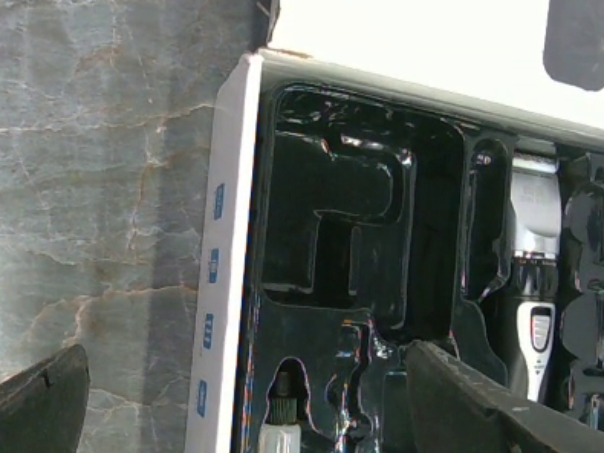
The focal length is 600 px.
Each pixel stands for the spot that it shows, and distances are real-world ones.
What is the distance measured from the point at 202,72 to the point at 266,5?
52mm

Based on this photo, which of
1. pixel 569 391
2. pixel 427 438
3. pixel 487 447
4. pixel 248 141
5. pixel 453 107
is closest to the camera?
pixel 487 447

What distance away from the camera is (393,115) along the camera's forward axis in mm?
295

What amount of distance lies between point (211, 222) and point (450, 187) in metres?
0.121

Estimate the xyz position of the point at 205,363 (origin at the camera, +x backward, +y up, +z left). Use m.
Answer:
(-0.262, -0.061, 0.043)

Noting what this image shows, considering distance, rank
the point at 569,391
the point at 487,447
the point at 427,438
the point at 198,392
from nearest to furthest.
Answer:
1. the point at 487,447
2. the point at 427,438
3. the point at 198,392
4. the point at 569,391

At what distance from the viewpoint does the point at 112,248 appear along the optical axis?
11.01 inches

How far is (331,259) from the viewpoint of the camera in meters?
0.310

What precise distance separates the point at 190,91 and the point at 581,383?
255 millimetres

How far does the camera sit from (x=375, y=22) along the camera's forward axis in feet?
0.892

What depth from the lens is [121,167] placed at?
0.935 feet

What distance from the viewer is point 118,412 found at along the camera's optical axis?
0.273 meters

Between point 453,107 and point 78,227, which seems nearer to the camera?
point 78,227

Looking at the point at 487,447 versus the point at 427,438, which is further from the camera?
the point at 427,438

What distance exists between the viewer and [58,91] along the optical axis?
0.908ft

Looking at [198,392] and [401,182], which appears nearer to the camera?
[198,392]

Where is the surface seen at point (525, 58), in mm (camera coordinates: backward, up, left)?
(-307, 80, -107)

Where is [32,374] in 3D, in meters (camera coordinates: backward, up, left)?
(-0.115, -0.030, 0.054)

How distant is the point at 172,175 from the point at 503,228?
0.168 meters

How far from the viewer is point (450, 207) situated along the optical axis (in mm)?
308

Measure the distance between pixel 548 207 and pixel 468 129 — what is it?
2.67 inches

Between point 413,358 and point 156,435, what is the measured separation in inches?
7.13

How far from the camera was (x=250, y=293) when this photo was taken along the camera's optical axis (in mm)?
246
